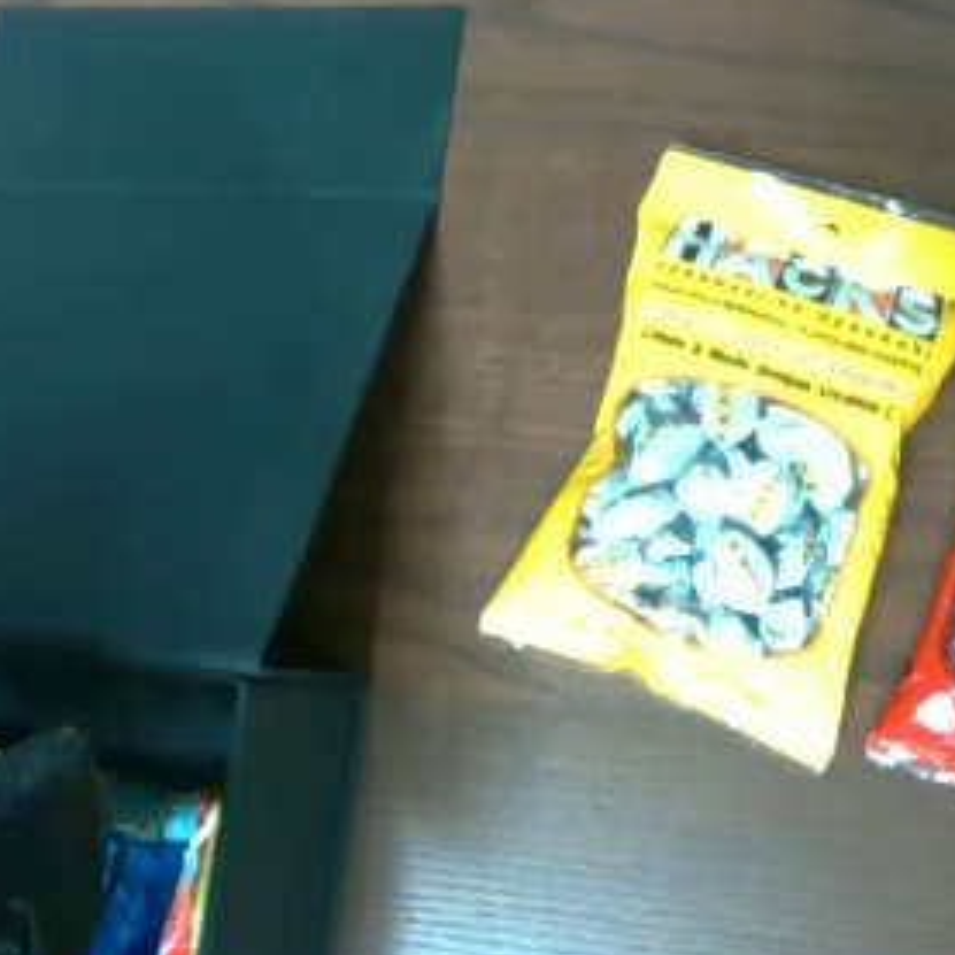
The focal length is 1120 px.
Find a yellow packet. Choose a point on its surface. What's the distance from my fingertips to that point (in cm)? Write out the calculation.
Where the fingertips would meet: pixel (628, 815), depth ~ 9.5 cm
Yellow packet: pixel (805, 291), depth ~ 34.7 cm
Forward = object depth - fingertip depth = 34.7 - 9.5 = 25.2 cm
Right of the fingertips ~ 5.4 cm
Down from the fingertips ~ -7.0 cm
Total distance = sqrt(forward**2 + right**2 + down**2) = sqrt(25.2**2 + 5.4**2 + (-7.0)**2) = 26.7 cm
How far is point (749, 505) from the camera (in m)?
0.33
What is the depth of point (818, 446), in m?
0.33
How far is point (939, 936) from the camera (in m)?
0.32
